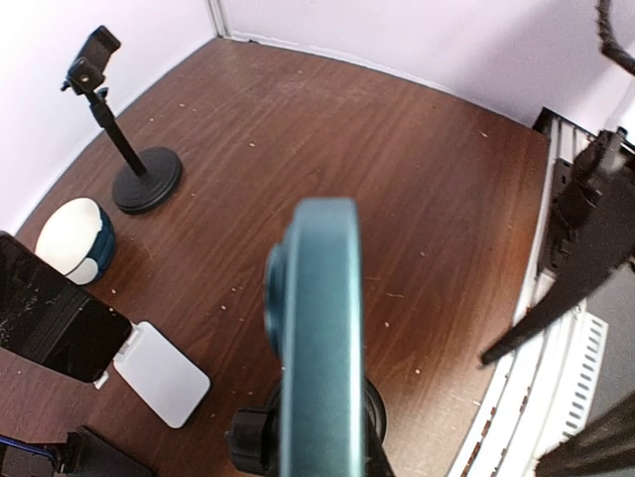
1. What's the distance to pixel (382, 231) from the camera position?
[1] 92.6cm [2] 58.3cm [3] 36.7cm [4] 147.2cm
[3]
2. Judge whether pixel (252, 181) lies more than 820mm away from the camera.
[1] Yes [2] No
[2]
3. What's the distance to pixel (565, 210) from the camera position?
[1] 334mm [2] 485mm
[1]
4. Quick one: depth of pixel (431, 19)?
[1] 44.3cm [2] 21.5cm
[1]
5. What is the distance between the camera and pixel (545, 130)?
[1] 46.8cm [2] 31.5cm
[1]
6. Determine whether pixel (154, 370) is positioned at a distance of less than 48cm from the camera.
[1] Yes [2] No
[1]
